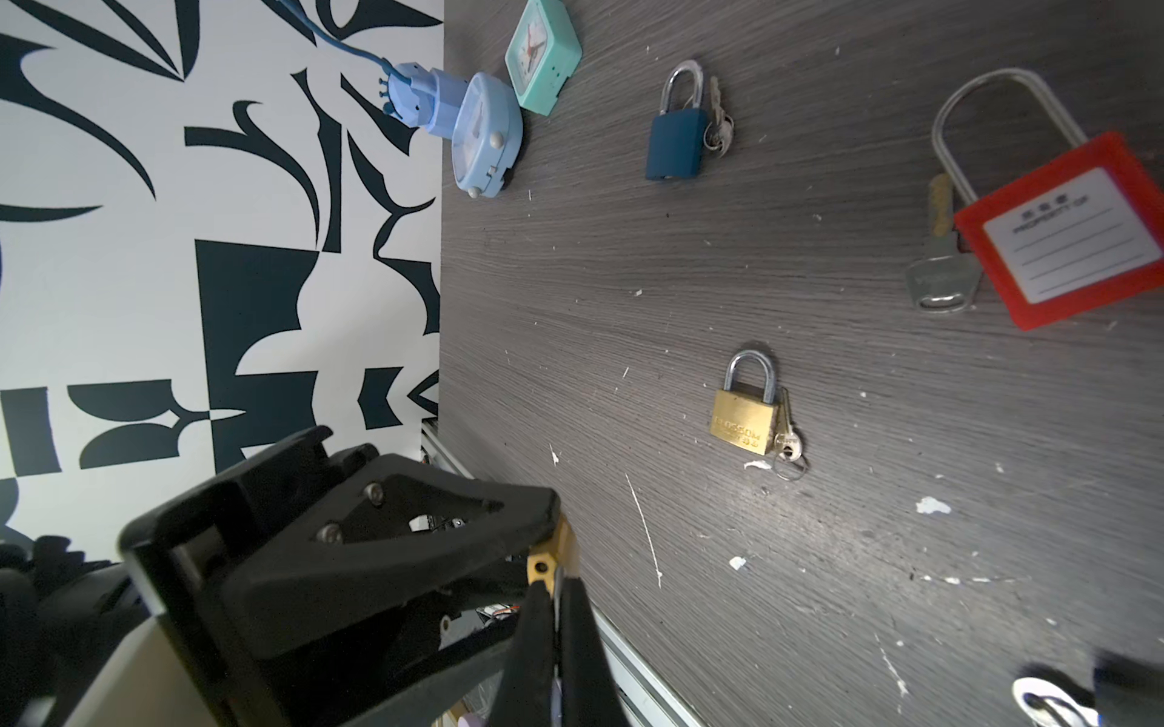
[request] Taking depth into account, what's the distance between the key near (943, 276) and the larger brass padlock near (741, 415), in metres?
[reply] 0.103 metres
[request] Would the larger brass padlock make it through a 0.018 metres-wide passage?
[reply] Nope
